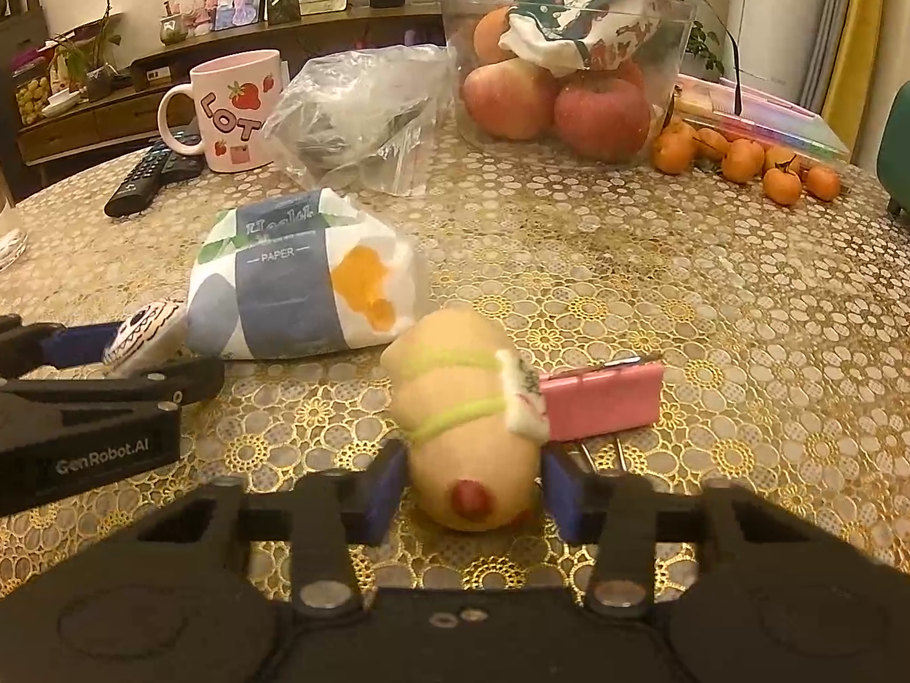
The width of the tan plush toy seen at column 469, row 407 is 0.040 m.
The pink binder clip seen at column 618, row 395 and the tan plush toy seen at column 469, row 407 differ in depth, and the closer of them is the tan plush toy.
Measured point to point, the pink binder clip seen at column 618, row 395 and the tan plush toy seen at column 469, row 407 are 0.071 m apart.
